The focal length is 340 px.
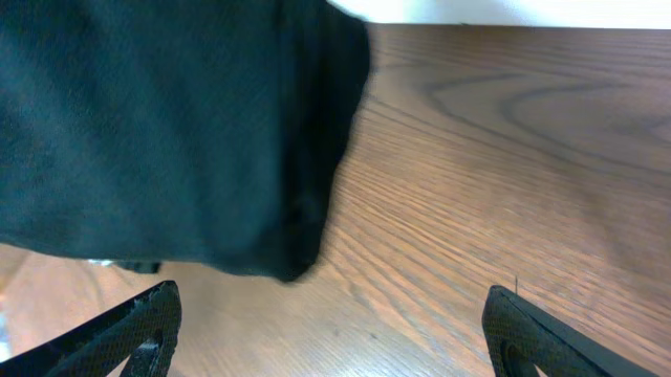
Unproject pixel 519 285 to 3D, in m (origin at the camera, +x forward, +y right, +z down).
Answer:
(0.271, 0.150, 0.079)

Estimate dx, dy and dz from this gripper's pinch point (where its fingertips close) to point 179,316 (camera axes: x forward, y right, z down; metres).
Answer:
(0.002, -0.044, 0.003)

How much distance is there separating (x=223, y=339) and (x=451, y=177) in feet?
1.028

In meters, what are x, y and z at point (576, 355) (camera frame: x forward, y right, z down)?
(0.061, 0.044, 0.031)

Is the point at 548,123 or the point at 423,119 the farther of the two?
the point at 423,119

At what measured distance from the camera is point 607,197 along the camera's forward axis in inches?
10.47

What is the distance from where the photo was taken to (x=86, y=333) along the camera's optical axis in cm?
6.4

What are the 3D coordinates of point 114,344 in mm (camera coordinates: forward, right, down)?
(68, -44, 32)

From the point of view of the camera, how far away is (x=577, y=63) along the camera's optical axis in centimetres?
32.4

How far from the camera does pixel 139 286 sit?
517mm

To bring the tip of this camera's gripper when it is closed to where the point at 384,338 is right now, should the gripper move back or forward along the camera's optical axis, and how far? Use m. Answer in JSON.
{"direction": "forward", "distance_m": 0.210}

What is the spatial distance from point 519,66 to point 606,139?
11.7 centimetres

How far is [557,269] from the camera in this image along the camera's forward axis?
0.860ft

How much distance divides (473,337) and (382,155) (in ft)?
0.682

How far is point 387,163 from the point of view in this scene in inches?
15.18

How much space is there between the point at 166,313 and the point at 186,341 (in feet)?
1.301

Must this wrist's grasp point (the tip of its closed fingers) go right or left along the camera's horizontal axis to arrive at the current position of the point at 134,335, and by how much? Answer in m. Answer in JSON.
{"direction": "left", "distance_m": 0.043}

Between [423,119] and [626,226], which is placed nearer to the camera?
[626,226]

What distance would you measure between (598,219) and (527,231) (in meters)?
0.050

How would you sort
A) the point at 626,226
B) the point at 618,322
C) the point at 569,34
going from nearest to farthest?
the point at 618,322 < the point at 626,226 < the point at 569,34

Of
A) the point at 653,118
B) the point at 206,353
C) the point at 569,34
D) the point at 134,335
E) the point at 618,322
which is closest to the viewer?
the point at 134,335

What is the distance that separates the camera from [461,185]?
330 millimetres

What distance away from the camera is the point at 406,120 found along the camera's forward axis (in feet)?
1.310

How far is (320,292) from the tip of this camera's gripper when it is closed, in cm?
27.4

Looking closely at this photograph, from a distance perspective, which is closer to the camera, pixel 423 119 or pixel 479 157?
pixel 479 157

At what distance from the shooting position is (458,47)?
406 mm

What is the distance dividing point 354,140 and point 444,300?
0.707ft
